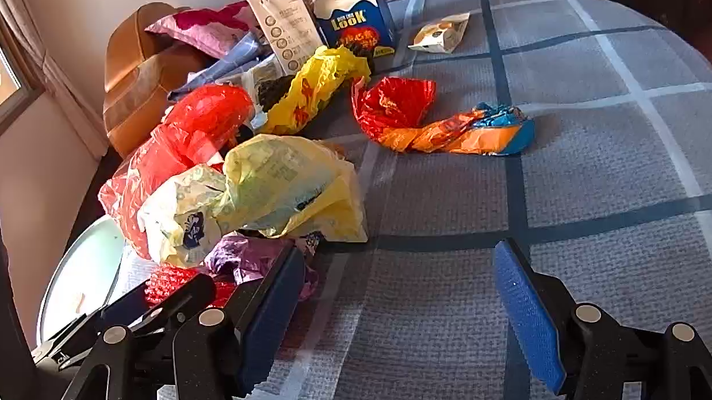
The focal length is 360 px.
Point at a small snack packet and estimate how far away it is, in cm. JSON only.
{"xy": [439, 37], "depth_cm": 33.4}
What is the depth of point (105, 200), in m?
0.218
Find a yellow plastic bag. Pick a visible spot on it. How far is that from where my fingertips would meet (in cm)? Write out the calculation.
Where the fingertips would meet: pixel (397, 254), depth ≈ 12.9 cm
Yellow plastic bag: pixel (320, 76), depth ≈ 28.6 cm
Ahead = object depth − fingertip depth = 28.6 − 12.9 = 15.7 cm
Right of the fingertips ≈ -6.2 cm
Down from the fingertips ≈ -10.3 cm
Distance = √(ahead² + right² + down²) = √(15.7² + (-6.2)² + (-10.3)²) = 19.8 cm
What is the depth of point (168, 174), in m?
0.218
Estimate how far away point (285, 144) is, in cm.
20.0
